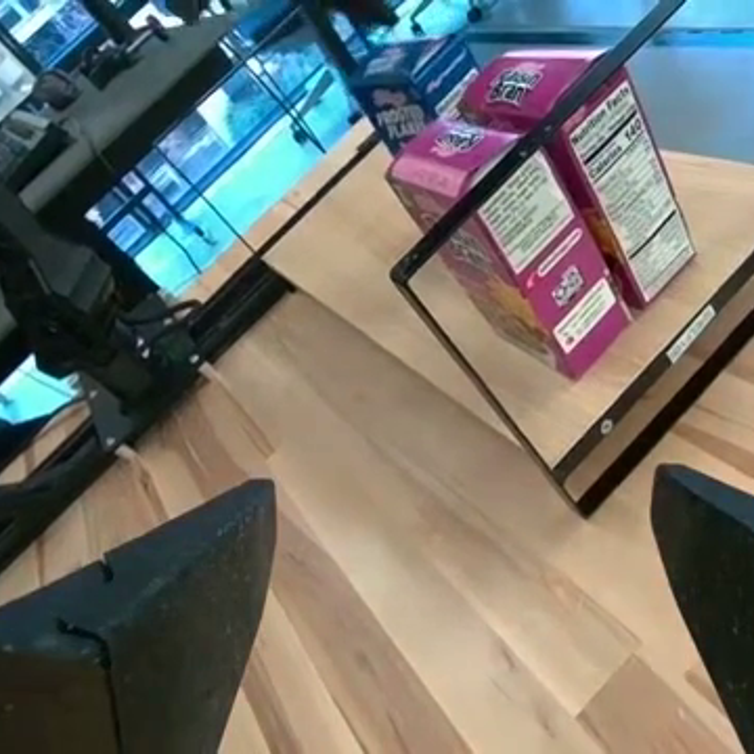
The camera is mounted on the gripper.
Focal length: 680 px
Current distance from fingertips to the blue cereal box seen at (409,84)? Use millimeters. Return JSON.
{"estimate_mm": 325}

